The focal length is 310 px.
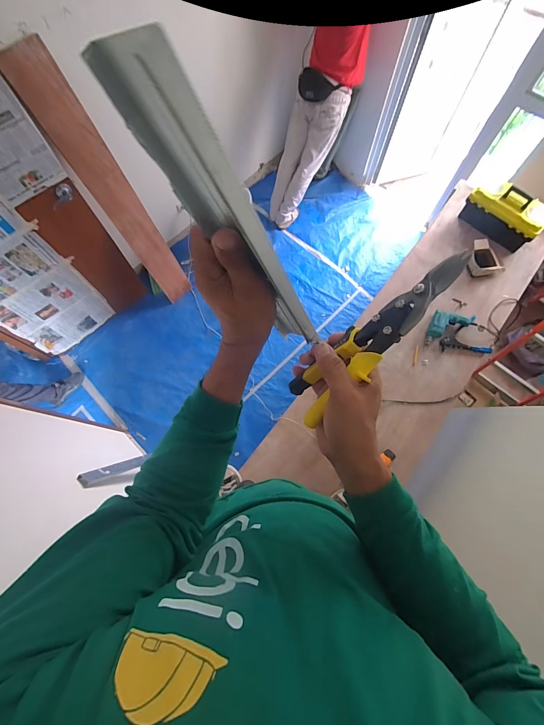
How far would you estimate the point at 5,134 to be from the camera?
118.5 cm

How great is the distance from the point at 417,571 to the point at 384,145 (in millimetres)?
2839

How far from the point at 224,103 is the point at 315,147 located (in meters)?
0.670

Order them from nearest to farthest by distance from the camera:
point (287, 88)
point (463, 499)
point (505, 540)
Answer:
point (505, 540), point (463, 499), point (287, 88)

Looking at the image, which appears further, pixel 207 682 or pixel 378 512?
pixel 378 512

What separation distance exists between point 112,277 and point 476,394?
8.052 ft

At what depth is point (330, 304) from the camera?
242.9 cm

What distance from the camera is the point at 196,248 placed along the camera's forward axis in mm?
278

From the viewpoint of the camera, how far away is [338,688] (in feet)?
0.670

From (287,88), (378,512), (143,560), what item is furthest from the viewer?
(287,88)

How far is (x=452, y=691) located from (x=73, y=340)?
253.9 centimetres

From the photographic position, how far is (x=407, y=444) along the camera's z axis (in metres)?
1.427

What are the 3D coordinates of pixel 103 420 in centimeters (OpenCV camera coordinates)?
(-117.7, 40.3, 219.5)

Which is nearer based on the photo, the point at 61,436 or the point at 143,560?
the point at 143,560

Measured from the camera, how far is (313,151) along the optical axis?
2149 millimetres

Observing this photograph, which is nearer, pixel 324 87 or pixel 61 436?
pixel 61 436

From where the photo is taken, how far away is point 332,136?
2.100m

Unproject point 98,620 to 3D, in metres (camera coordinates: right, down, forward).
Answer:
(-0.121, 0.179, 0.218)

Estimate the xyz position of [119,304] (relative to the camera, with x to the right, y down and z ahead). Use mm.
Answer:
(-1111, -421, 2290)

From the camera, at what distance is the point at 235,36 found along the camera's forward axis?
71.47 inches

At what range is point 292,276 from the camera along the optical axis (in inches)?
96.18

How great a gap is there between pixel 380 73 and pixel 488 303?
160.1 centimetres

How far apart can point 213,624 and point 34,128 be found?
1.723 meters
